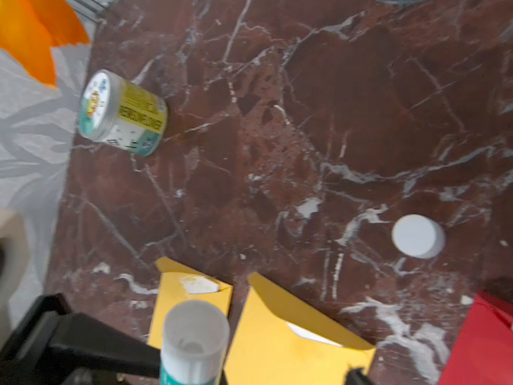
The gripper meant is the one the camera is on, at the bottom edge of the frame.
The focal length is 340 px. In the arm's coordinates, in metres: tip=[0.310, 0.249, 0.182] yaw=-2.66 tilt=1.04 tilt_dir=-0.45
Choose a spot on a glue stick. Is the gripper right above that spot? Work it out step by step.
Glue stick: at (192, 366)
Where the gripper would land: (411, 341)
Error right in the picture ≈ -0.019 m
Error up in the picture ≈ 0.001 m
Picture right, in the arm's axes = (cos(yaw), sin(yaw)) = (cos(-2.66), sin(-2.66)) = (-0.886, -0.463)
Picture up, in the arm's axes = (-sin(yaw), cos(yaw)) = (0.463, -0.886)
Move = error right × picture right + error up × picture up = -0.019 × (-0.886, -0.463) + 0.001 × (0.463, -0.886) = (0.017, 0.008) m
Target = tip + move = (0.310, 0.249) + (0.017, 0.008) = (0.327, 0.257) m
Distance to move = √(0.017² + 0.008²) = 0.019 m
Lined up (within 0.02 m)? 0.019 < 0.02, so yes
